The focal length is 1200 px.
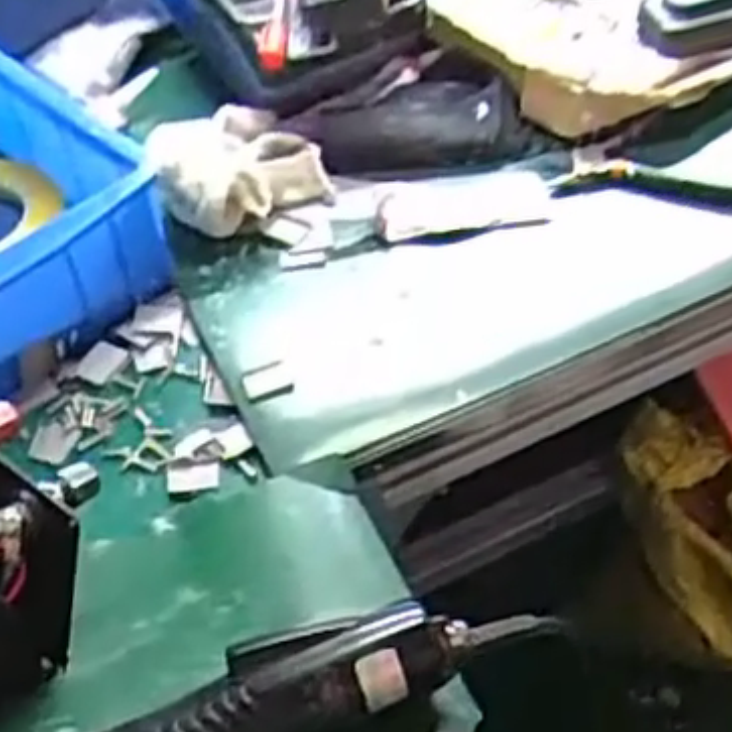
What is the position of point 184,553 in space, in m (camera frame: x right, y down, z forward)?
(-0.080, 0.083, 0.541)

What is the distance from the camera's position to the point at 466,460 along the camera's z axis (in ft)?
2.007

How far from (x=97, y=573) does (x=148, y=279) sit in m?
0.171

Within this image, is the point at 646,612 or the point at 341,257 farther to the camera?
the point at 646,612

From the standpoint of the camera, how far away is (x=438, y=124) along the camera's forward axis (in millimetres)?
691

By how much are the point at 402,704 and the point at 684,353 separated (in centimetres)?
25.2

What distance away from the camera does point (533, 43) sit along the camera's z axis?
68.8 cm

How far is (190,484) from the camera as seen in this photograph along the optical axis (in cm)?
56.7

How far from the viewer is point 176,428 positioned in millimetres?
595

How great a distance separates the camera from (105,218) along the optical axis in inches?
23.28

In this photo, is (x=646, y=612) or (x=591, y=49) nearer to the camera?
(x=591, y=49)

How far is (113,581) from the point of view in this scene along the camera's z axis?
1.756 feet

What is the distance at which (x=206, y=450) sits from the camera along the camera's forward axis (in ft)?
1.908

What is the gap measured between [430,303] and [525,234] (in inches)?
2.76

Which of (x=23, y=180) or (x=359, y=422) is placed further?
(x=23, y=180)

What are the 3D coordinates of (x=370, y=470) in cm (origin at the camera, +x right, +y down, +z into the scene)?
(0.2, 5.1, 58.4)

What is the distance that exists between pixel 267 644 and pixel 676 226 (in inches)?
12.57

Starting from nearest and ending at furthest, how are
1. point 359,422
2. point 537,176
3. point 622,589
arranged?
1. point 359,422
2. point 537,176
3. point 622,589

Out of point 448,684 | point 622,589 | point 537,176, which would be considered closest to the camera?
point 448,684

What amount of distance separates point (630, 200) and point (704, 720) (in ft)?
2.317

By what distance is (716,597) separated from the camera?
43.59 inches

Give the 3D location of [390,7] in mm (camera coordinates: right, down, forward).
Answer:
(14, -205, 685)

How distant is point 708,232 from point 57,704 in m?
0.393
